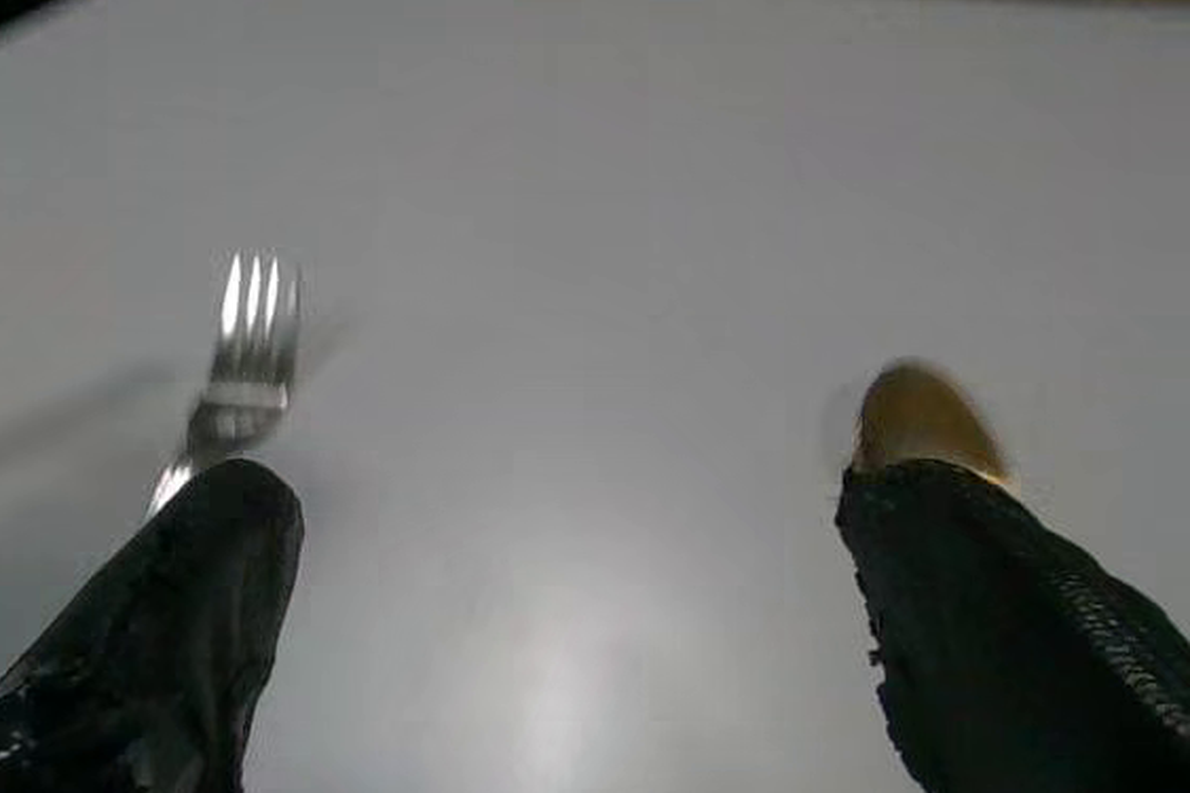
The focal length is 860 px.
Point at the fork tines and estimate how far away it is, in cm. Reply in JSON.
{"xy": [250, 339], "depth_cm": 24.9}
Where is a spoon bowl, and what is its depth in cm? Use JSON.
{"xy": [920, 419], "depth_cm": 23.1}
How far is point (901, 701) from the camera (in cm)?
9.0
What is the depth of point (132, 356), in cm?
25.2
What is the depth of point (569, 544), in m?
0.210
